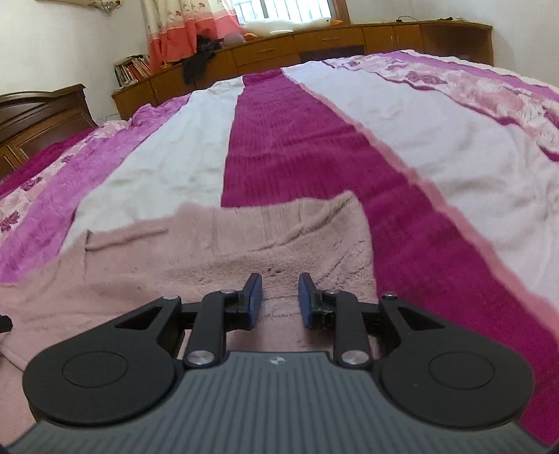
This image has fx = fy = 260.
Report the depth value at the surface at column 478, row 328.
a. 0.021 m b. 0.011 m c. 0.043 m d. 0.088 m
d
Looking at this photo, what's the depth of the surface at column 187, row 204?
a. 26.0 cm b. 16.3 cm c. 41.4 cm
a
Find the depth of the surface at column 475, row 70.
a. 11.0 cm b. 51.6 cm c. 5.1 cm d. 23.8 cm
b
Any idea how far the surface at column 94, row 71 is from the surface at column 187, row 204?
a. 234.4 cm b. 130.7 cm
a
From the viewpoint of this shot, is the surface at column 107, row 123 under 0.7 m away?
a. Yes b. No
b
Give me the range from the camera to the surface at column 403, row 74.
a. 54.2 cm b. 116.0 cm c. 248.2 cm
a
